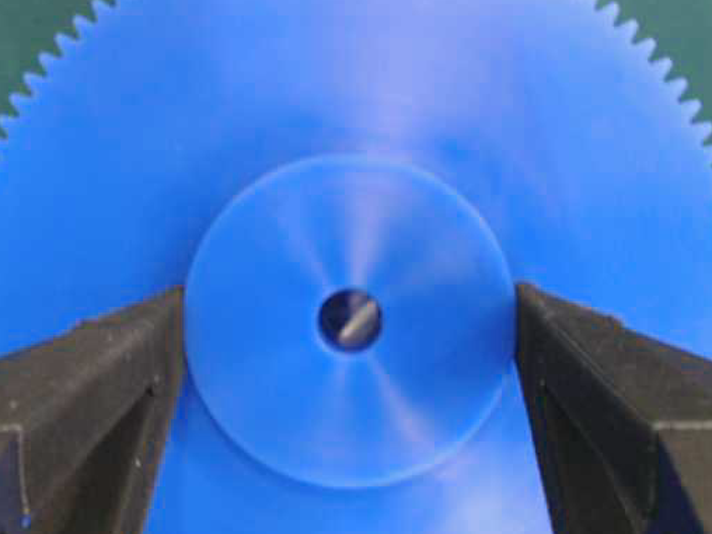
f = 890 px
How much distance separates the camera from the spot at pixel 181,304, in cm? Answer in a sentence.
It's 16.2 centimetres away.
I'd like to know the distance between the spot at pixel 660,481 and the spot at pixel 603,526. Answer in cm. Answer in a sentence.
My estimate is 3.4 centimetres.
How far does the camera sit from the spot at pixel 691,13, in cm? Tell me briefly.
Looks like 23.9 centimetres.
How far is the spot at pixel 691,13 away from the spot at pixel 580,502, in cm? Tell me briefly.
Straight line: 16.1 centimetres.
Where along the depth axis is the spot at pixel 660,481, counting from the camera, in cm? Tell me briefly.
Looks like 9.4 centimetres.
